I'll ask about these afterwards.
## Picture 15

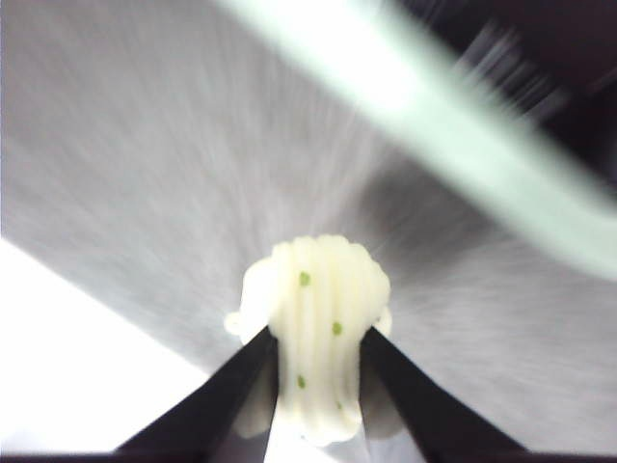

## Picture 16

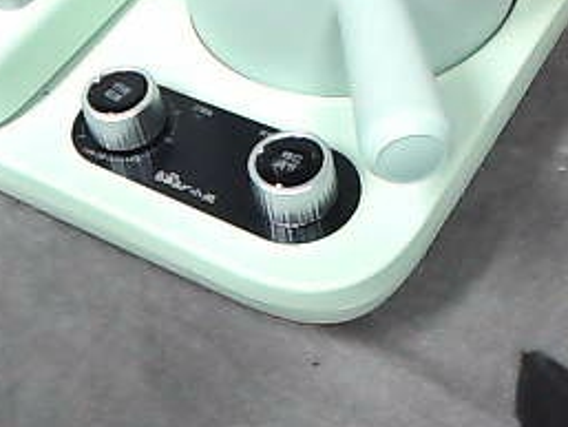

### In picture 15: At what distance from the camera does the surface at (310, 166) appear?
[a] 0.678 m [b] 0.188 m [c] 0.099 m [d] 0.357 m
b

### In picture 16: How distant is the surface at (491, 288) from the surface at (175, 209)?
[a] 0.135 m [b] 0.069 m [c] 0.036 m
a

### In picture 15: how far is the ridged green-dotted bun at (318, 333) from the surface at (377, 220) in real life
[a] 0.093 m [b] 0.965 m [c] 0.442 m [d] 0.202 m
a

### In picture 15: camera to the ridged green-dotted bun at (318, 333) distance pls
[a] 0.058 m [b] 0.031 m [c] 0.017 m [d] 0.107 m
d

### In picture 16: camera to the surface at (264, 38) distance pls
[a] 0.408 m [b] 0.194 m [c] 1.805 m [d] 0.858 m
a

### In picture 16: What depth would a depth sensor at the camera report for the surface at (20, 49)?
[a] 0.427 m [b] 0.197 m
a

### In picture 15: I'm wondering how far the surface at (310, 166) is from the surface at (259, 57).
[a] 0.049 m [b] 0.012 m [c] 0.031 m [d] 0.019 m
a

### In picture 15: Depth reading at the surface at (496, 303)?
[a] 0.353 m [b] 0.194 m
b

